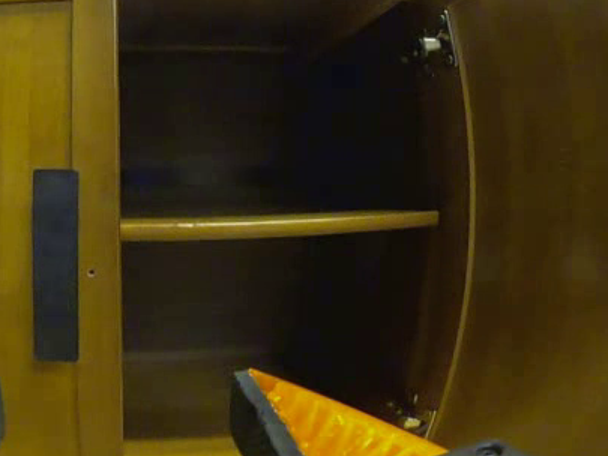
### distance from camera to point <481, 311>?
35.4 centimeters

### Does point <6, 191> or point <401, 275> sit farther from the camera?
point <401, 275>

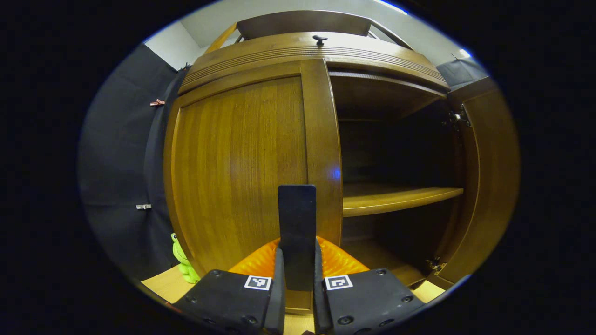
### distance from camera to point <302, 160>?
15.8 centimeters

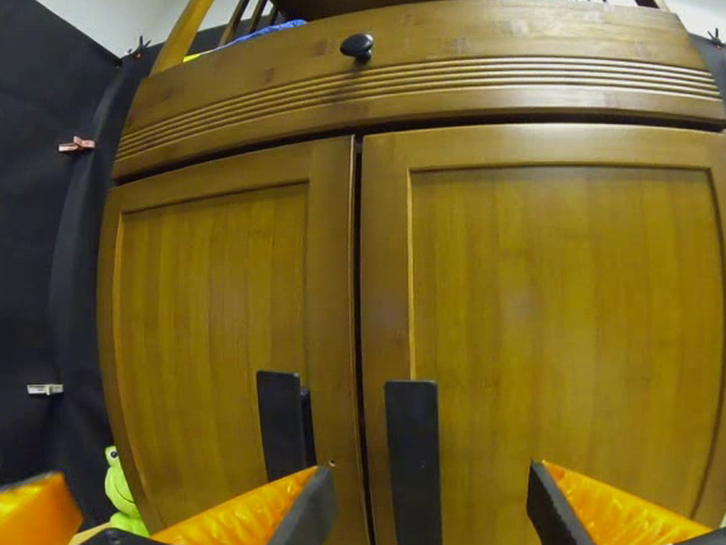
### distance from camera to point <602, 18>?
23.4 centimeters

